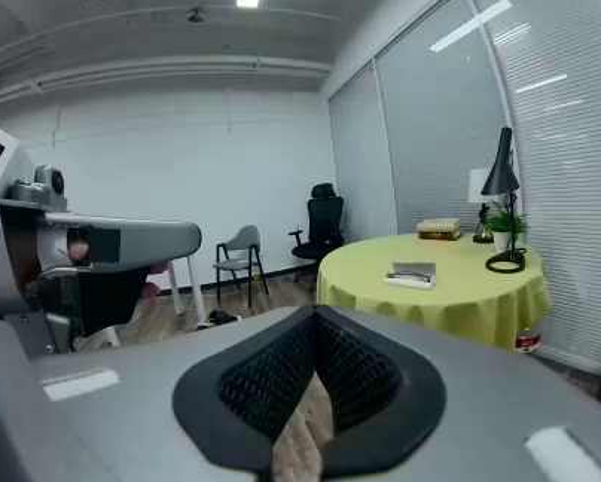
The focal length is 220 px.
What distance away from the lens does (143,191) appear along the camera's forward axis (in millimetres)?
2487

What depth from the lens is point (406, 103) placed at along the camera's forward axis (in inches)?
59.49

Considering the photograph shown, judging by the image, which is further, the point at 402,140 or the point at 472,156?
the point at 402,140

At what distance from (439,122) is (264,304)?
7.507 feet

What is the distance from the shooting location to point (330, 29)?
215.7 centimetres

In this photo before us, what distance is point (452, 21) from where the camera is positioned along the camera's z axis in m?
0.854

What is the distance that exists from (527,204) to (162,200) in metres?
3.418

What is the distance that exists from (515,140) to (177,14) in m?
3.552

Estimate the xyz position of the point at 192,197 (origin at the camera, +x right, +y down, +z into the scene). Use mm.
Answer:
(-1358, -506, 2657)

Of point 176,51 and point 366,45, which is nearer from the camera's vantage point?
point 366,45

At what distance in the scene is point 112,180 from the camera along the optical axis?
7.753 feet

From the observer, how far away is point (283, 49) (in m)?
2.390

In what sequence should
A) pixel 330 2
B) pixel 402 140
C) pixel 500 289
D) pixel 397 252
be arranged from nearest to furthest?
pixel 500 289, pixel 397 252, pixel 402 140, pixel 330 2

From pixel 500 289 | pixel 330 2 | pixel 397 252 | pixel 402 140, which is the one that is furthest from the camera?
pixel 330 2

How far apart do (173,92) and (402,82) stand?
284.1 cm

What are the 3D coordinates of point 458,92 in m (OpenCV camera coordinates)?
(1.056, -0.934, 1.061)

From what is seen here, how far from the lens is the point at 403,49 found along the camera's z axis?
1.333 m

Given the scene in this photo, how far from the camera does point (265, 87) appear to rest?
105.15 inches

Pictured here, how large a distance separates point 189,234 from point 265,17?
335.6 cm

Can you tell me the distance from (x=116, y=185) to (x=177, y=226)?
3.224 meters

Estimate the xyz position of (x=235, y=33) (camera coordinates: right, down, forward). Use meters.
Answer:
(-0.940, -2.682, 2.143)

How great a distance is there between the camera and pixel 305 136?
9.433 ft

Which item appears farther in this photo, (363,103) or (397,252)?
(363,103)
